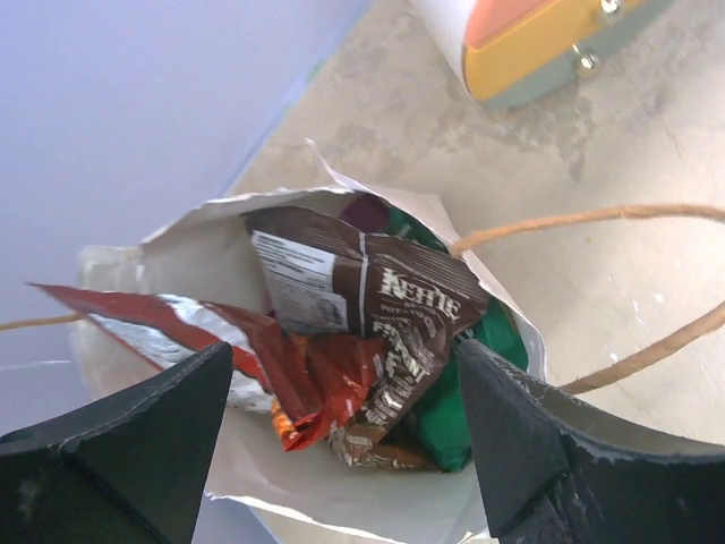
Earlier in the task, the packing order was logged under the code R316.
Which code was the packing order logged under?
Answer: The packing order was logged under the code R316.
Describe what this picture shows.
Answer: A dark two-fingered gripper is over an open white paper bag with twisted handles that holds brown, red and green snack bags.
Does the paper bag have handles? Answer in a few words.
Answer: Yes, it has handles.
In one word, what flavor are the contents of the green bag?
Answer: Unknown
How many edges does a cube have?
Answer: Twelve edges
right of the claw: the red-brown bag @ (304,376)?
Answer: No
